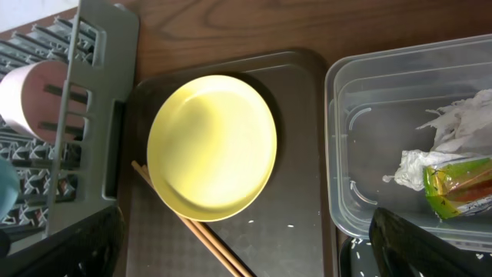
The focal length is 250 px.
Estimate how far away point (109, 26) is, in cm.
37.5
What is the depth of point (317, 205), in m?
0.273
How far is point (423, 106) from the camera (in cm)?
24.9
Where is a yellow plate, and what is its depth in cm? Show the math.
Position in the image: (212, 145)
Edge pixels: (211, 75), (211, 220)
Apparent size = 220 − 75 = 145 px
Physical size ≈ 18.6 cm
Depth = focal length × physical size / apparent size = 250 × 18.6 / 145 = 32.1 cm
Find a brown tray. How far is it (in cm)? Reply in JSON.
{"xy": [279, 249], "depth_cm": 28.0}
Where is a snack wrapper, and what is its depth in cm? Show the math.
Position in the image: (457, 179)
Edge pixels: (456, 160), (464, 214)
Apparent size = √((464 − 456)² + (214 − 160)²) = 55 px
Physical size ≈ 4.5 cm
Depth = focal length × physical size / apparent size = 250 × 4.5 / 55 = 20.5 cm
